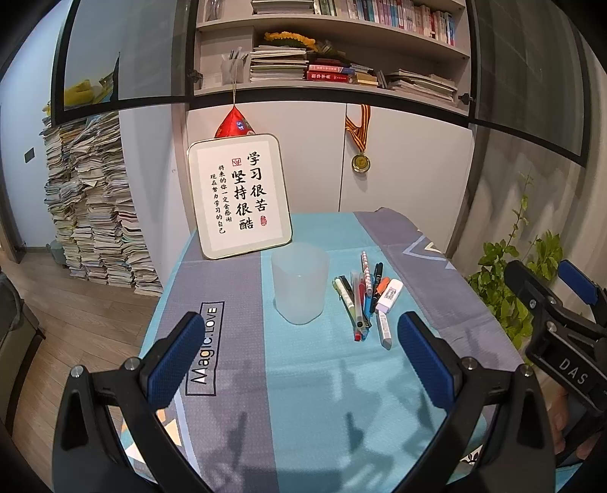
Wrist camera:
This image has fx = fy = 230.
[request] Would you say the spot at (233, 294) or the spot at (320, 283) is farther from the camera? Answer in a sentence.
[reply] For the spot at (233, 294) versus the spot at (320, 283), the deeper object is the spot at (233, 294).
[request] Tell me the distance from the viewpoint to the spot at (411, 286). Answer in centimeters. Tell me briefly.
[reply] The scene depth at the spot at (411, 286) is 38.7 cm.
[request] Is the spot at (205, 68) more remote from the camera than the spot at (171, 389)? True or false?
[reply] True.
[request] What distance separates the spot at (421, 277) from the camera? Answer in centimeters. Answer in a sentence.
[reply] In this image, the depth of the spot at (421, 277) is roughly 41.1 cm.
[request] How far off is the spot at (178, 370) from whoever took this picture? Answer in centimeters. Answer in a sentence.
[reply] Measured from the camera, the spot at (178, 370) is 7.3 cm away.
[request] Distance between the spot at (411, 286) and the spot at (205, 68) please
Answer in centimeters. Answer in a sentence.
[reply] As the crow flies, the spot at (411, 286) to the spot at (205, 68) is 90.6 cm.
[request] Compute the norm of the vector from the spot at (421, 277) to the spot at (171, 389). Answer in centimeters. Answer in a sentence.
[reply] Measured in 3D, the distance from the spot at (421, 277) to the spot at (171, 389) is 44.4 cm.
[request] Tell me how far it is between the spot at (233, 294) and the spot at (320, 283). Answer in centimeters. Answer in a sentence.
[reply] The direct distance between the spot at (233, 294) and the spot at (320, 283) works out to 15.6 cm.
